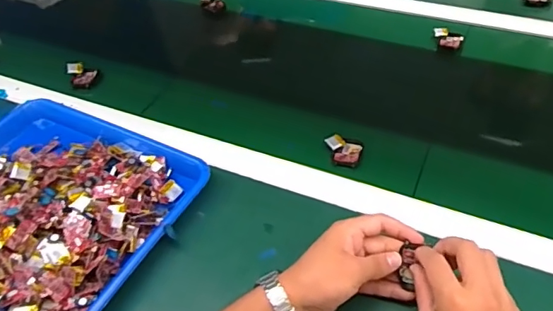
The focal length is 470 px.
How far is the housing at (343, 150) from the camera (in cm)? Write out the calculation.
Edges: (327, 146), (363, 146)
Real span ≈ 4.8 cm
Span in the image = 363 - 327 = 36 px
Depth = focal length · real span / span in the image = 470 · 4.8 / 36 = 62.7 cm
